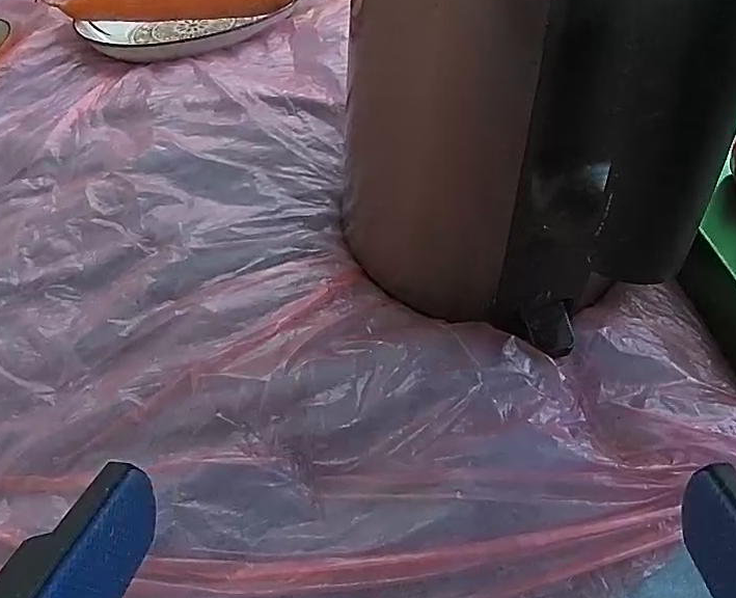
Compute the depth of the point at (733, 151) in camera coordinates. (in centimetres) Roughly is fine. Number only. 32
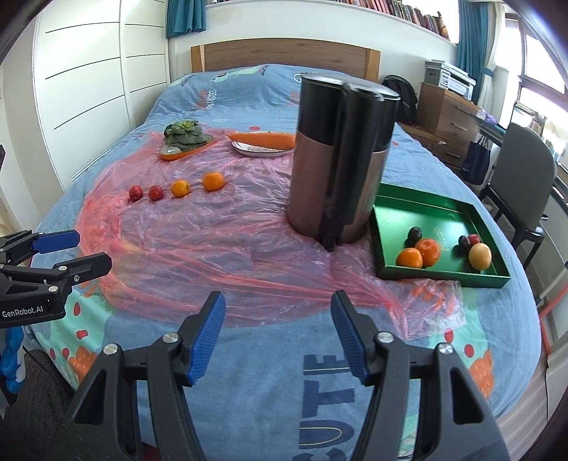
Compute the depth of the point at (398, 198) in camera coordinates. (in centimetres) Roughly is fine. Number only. 42
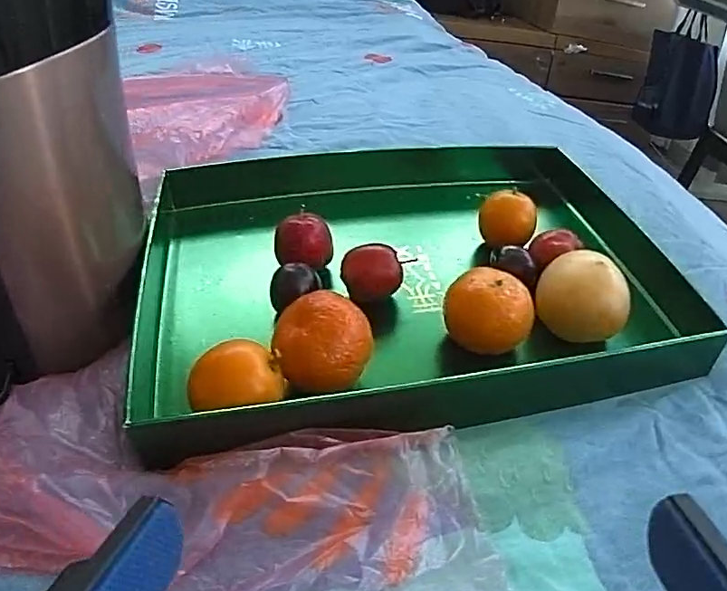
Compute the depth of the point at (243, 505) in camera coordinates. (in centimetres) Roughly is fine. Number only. 19
